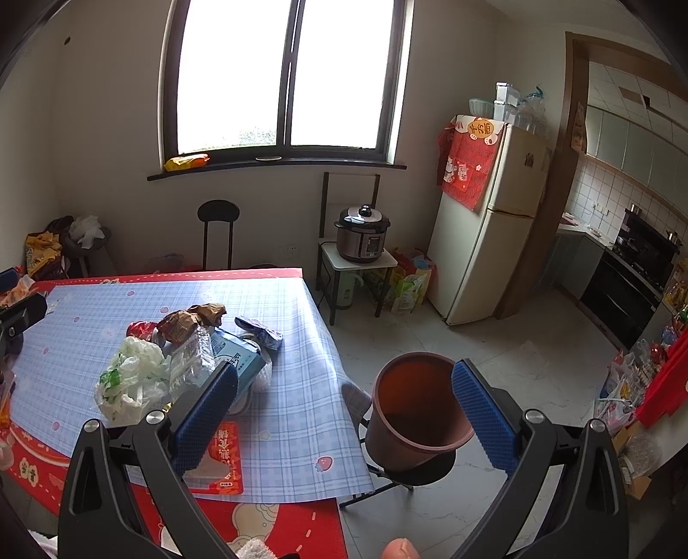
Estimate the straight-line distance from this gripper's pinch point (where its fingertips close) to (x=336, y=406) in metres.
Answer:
0.332

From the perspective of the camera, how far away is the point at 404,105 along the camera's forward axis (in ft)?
4.427

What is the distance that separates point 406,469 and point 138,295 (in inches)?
36.61

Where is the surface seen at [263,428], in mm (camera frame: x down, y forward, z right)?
(250, 403, -139)

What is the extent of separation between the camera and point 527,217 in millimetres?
1357

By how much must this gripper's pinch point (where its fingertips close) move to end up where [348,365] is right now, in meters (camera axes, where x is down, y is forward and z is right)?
(0.403, 1.303, 0.035)

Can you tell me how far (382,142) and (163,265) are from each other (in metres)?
1.662

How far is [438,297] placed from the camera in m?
1.820

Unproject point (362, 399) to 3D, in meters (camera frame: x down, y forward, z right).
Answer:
(0.226, 0.495, 0.040)

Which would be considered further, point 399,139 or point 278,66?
point 399,139

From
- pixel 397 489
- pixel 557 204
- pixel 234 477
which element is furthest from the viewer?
pixel 557 204

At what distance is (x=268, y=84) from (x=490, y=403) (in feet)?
5.621

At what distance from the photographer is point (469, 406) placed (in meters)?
0.094

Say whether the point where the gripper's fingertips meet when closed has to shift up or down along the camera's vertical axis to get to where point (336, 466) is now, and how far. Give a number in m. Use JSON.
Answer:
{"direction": "down", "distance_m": 0.237}

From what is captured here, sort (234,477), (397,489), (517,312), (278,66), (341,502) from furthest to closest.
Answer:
(517,312)
(278,66)
(397,489)
(341,502)
(234,477)

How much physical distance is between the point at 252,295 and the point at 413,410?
54.8cm

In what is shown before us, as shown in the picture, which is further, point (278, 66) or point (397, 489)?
point (278, 66)

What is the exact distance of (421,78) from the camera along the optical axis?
1251 millimetres

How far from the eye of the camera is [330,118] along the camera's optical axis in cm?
143.8

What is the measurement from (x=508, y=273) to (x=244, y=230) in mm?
1802

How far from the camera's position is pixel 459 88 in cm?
132.7

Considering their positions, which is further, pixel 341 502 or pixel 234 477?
pixel 341 502

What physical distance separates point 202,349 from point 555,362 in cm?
224.2

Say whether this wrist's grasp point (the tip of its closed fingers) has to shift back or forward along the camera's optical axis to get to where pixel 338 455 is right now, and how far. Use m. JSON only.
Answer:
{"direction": "forward", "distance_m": 0.220}

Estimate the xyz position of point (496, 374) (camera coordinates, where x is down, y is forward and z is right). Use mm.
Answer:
(564, 1419, 984)

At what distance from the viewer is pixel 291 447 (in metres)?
0.376

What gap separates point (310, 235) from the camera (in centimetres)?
171.2
